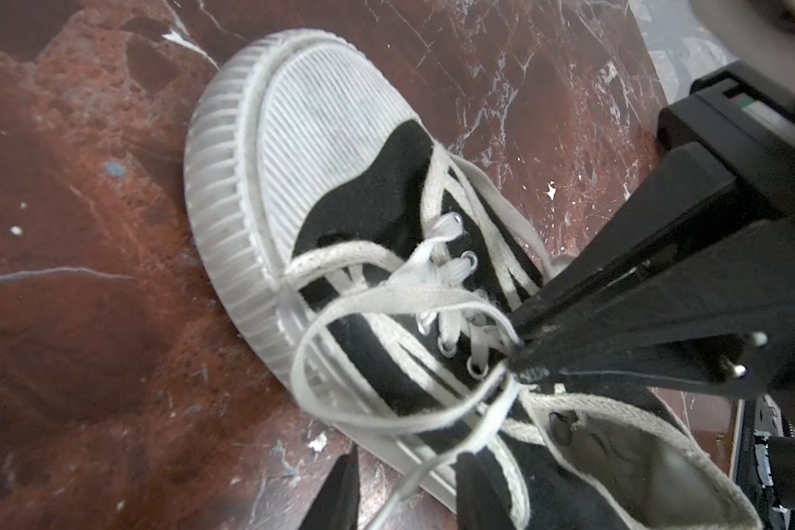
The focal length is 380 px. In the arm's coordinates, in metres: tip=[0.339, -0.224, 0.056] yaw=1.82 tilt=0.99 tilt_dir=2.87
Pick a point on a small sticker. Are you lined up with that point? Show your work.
Small sticker: pixel (776, 122)
Spot straight below the gripper: (318, 459)
Gap right in the image ≈ 0.073 m
Gap up in the image ≈ 0.085 m
Image right, in the arm's axes = (cos(yaw), sin(yaw)) = (cos(1.82), sin(1.82)) = (-0.247, 0.969)
Image up, in the arm's axes = (-sin(yaw), cos(yaw)) = (-0.969, -0.247)
Move = gap right × image right + gap up × image up = 0.073 × (-0.247, 0.969) + 0.085 × (-0.969, -0.247) = (-0.100, 0.050) m
Target = tip + move = (0.339, -0.224) + (-0.100, 0.050) = (0.239, -0.174) m
Distance to move = √((-0.100)² + 0.050²) = 0.112 m
Lined up (within 0.02 m)? 0.112 ≥ 0.02, so no
